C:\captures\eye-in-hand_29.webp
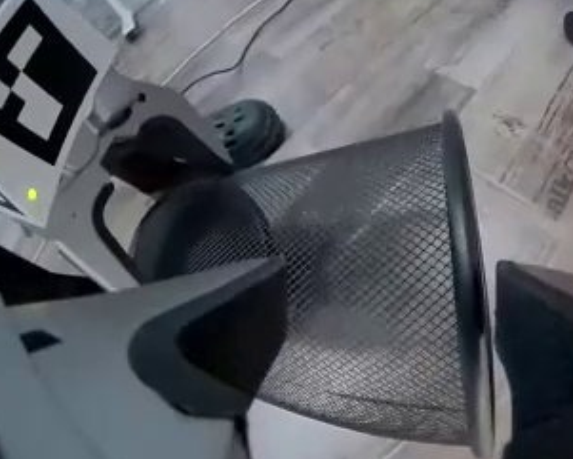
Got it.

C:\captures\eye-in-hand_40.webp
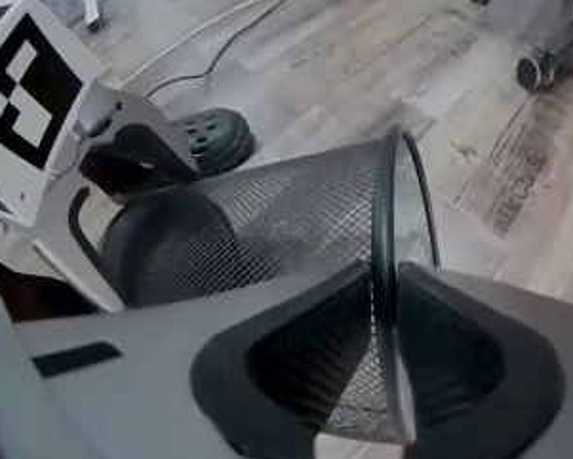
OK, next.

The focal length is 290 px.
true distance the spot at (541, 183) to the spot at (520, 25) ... 46 cm
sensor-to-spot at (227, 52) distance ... 65 cm
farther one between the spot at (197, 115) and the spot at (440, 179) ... the spot at (197, 115)
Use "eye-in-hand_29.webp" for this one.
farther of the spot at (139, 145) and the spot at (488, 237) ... the spot at (488, 237)
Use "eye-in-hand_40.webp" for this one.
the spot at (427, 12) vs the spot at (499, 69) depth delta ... 12 cm
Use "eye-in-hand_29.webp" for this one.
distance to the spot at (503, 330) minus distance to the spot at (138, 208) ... -55 cm
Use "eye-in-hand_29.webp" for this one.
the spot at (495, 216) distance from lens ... 28 cm
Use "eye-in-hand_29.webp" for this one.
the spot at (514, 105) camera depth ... 28 cm
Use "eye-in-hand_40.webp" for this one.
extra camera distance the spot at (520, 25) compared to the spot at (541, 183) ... 10 cm
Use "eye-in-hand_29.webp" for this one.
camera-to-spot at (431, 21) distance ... 39 cm
